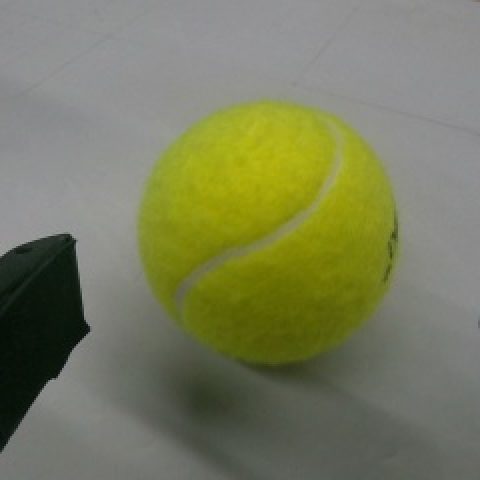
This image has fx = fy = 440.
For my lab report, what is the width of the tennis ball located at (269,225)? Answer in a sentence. Width-wise, the tennis ball located at (269,225) comes in at 2.3 inches.
